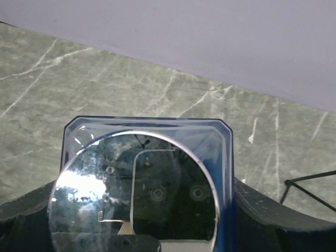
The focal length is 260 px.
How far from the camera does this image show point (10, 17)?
48.0cm

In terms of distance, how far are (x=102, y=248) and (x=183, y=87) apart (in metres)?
0.409

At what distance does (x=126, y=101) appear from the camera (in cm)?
45.6

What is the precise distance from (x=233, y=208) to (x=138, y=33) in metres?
0.390

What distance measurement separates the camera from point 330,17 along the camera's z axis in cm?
31.3

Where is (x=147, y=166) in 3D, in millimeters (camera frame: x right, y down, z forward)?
(-7, 14, 91)

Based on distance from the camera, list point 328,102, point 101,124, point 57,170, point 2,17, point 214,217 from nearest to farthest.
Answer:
point 214,217, point 101,124, point 57,170, point 328,102, point 2,17

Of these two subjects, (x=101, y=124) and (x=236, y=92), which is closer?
(x=101, y=124)

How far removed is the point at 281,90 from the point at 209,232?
0.432 m

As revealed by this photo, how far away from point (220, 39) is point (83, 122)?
33.1cm

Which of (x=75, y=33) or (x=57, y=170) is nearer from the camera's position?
(x=57, y=170)

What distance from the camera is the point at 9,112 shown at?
1.434 ft

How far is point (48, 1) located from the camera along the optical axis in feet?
1.366

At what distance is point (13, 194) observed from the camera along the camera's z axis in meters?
0.396

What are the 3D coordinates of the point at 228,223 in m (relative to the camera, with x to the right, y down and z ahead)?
(0.021, 0.034, 0.091)

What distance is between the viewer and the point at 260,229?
0.064m

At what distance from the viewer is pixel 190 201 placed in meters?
0.089
